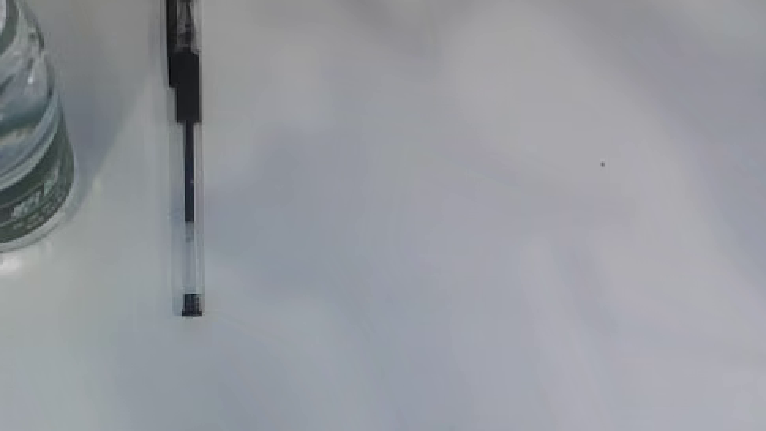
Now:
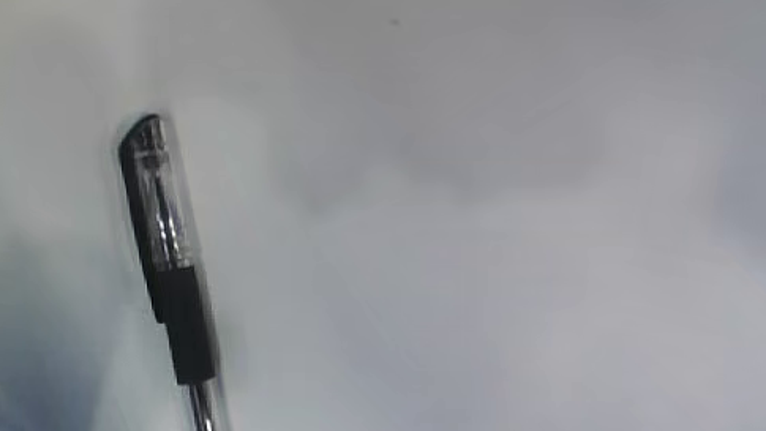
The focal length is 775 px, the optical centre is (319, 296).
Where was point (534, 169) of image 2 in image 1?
[398, 58]
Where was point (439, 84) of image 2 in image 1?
[352, 1]
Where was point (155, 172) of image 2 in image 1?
[187, 2]
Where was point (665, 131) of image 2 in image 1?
[469, 56]
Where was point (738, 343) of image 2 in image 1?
[501, 176]
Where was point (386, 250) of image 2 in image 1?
[311, 80]
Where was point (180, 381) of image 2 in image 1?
[177, 120]
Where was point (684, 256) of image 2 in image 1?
[475, 122]
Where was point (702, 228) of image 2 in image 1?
[485, 110]
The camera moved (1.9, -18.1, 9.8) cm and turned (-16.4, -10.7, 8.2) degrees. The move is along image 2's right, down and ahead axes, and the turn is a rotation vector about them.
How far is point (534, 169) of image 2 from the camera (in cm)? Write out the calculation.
In image 1: (398, 58)
Lens distortion: small
With the camera's turn undone = (398, 58) rotated by (16.4, 10.7, -8.2) degrees = (513, -254)
Disparity in y = -254 - 169 = -423 px
Pixels from centre = -254 - 296 = -550 px
Depth = (focal length * move down - pixels from centre * move ahead) / disparity = (775 * (-18.1) - (-550) * 9.8) / (-423) = (-14027.5 - (-5390)) / (-423) = -8637.5 / (-423) = 20.4 cm
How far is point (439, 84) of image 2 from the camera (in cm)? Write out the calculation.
In image 1: (352, 1)
Lens distortion: small
With the camera's turn undone = (352, 1) rotated by (16.4, 10.7, -8.2) degrees = (450, -318)
Disparity in y = -318 - 84 = -402 px
Pixels from centre = -318 - 296 = -614 px
Depth = (focal length * move down - pixels from centre * move ahead) / disparity = (775 * (-18.1) - (-614) * 9.8) / (-402) = (-14027.5 - (-6017.2)) / (-402) = -8010.3 / (-402) = 19.9 cm
